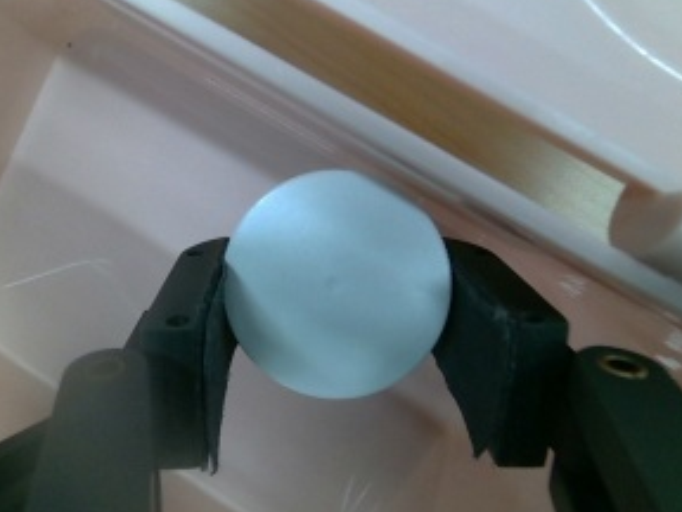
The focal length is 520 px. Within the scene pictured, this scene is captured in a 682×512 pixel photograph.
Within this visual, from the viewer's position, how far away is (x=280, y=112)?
0.606 feet

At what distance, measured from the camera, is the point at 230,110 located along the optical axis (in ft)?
0.616

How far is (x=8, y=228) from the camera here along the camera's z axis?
20.1 cm

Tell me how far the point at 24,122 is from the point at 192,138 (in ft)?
0.236

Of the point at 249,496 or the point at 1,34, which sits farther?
the point at 249,496

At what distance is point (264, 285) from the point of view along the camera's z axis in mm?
90

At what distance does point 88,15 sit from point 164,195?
7.5cm

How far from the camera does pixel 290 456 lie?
0.208 meters

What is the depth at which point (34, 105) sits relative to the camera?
0.194m

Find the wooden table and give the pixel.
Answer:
[448, 143]

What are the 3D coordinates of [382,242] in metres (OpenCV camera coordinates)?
(0.007, -0.002, 0.090)

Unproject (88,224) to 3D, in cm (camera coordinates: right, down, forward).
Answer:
(-10.2, -1.3, 19.9)

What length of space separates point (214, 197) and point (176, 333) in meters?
0.130

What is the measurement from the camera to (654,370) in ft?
0.232

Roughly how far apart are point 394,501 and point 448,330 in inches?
5.58

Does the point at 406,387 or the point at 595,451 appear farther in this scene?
the point at 406,387

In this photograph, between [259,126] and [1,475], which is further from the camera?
[259,126]

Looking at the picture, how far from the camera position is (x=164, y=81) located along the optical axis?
188 millimetres
